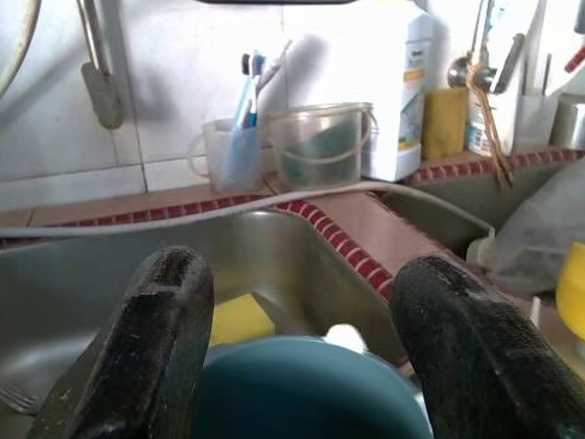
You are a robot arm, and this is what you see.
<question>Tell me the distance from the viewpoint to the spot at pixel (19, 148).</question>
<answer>approximately 529 millimeters</answer>
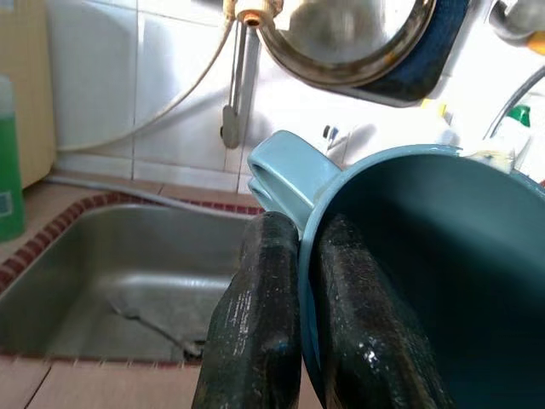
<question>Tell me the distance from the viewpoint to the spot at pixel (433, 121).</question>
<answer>approximately 552 millimeters</answer>
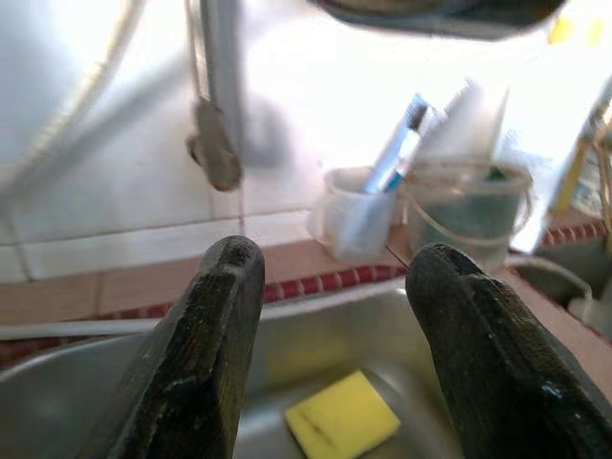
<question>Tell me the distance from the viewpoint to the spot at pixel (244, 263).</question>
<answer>approximately 87 millimeters</answer>
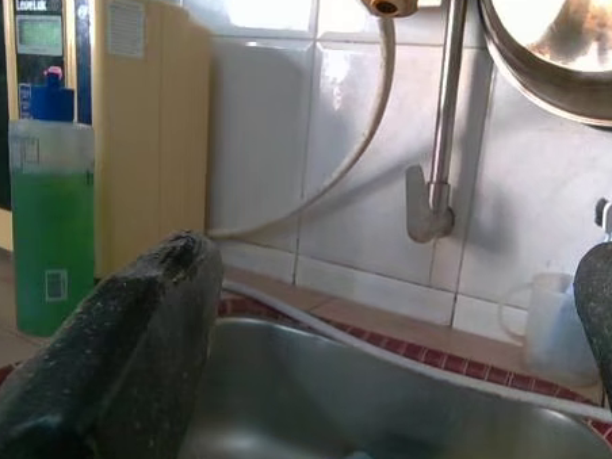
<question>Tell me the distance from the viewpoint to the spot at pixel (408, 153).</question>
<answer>approximately 541 millimeters</answer>
